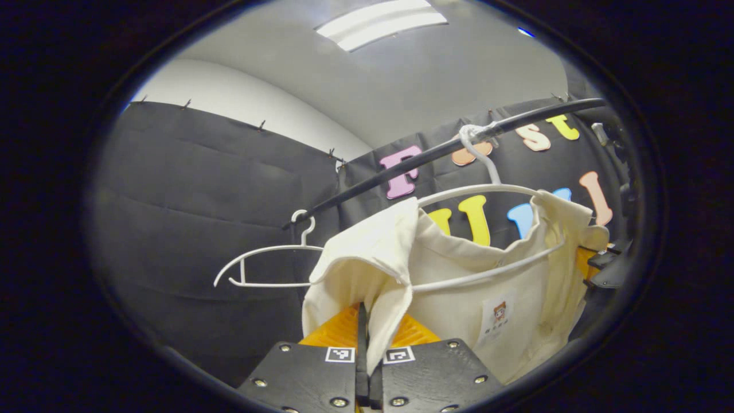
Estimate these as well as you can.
Estimate the camera's range to the black rail near (401, 170). (Unit: cm)
=> Its depth is about 25.9 cm.
distance camera the surface at (350, 109)
(Unit: cm)
=> It's 237.3 cm away.
What's the depth to the cream shirt near (459, 287), in cm?
=> 14.9 cm or so.
How far does the camera sit from the surface at (438, 263), in cm?
=> 15.8 cm or so.
Guess how far the surface at (234, 324) is from the lens. (Unit: cm)
=> The depth is 46.0 cm.
